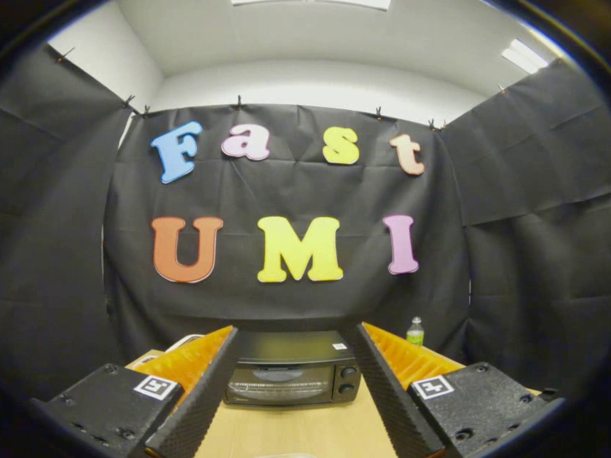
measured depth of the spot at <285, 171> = 105 centimetres.
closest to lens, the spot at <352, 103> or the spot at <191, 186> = The spot at <191, 186>.
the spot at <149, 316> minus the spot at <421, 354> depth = 66 centimetres.
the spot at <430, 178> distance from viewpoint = 116 centimetres.
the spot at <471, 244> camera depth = 102 centimetres.
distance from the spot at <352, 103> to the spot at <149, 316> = 175 centimetres.
